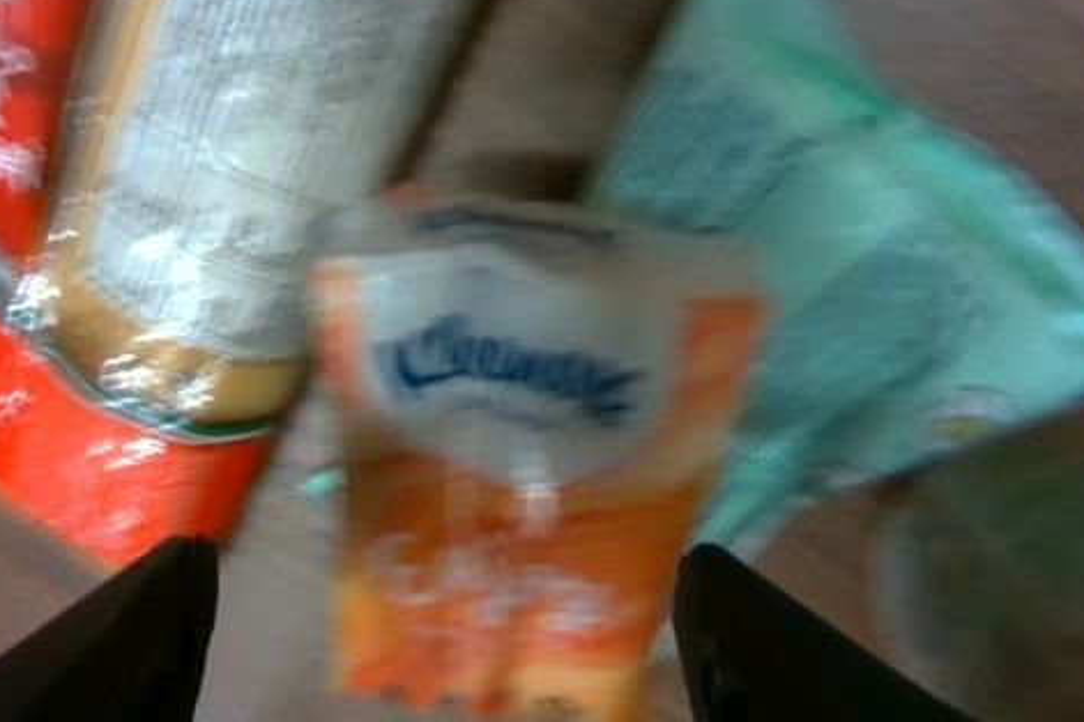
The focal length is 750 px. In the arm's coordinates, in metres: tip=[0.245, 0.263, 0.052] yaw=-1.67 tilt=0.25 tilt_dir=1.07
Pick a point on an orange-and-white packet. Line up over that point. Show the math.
Orange-and-white packet: at (537, 329)
Going straight down, the gripper lands at: (518, 383)
Error right in the image ≈ 0.010 m
Error up in the image ≈ 0.034 m
Image right, in the arm's axes = (cos(yaw), sin(yaw)) = (cos(-1.67), sin(-1.67)) = (-0.099, -0.995)
Image up, in the arm's axes = (-sin(yaw), cos(yaw)) = (0.995, -0.099)
Move = error right * image right + error up * image up = 0.010 * (-0.099, -0.995) + 0.034 * (0.995, -0.099) = (0.033, -0.013) m
Target = tip + move = (0.245, 0.263) + (0.033, -0.013) = (0.278, 0.250) m
Distance to move = sqrt(0.033^2 + (-0.013)^2) = 0.035 m
Lined up before the move (within 0.02 m)? 0.035 >= 0.02, so no
